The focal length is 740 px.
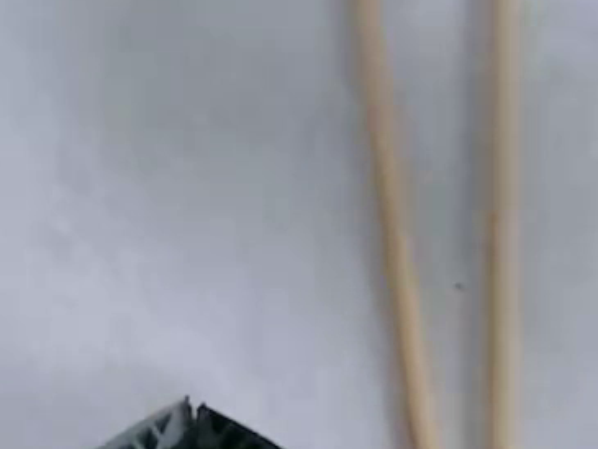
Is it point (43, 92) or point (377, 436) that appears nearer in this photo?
point (377, 436)

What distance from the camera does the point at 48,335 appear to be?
0.14m

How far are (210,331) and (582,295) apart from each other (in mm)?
67

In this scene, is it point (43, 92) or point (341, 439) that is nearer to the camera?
point (341, 439)

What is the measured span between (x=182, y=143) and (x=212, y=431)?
0.202 ft

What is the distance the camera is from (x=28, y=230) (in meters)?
0.15

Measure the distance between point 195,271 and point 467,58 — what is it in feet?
0.22

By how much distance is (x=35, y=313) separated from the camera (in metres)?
0.14

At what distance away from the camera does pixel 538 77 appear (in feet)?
0.49

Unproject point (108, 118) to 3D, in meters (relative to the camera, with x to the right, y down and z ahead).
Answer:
(-0.039, -0.022, 0.151)

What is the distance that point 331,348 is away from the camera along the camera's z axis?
136mm

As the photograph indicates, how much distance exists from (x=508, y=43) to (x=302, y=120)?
4.2 cm

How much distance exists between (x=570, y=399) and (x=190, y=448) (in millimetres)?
67

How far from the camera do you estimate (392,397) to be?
0.437 feet

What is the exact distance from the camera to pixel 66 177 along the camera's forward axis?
149 millimetres

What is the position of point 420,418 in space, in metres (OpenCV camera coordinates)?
(0.022, 0.035, 0.132)

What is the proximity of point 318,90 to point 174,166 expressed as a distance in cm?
3.2

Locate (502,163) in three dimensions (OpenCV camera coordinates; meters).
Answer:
(0.038, -0.011, 0.144)

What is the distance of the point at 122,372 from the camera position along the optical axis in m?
0.14

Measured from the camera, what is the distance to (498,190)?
0.468 feet
